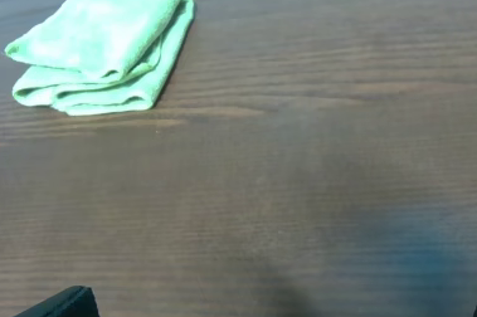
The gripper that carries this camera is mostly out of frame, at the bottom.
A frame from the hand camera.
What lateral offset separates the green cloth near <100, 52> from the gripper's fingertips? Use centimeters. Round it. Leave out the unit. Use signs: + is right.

-16

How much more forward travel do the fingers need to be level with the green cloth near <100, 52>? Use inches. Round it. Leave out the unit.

11

